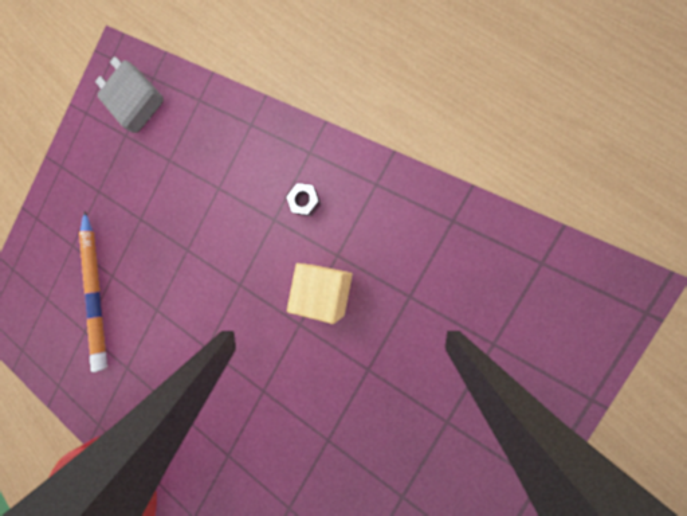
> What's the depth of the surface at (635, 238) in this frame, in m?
0.14 m
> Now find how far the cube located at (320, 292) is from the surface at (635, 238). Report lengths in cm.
18 cm
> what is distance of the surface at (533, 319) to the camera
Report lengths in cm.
15 cm
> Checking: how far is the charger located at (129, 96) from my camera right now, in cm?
21 cm
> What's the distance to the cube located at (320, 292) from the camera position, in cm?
15 cm
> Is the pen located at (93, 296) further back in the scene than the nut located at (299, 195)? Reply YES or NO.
YES
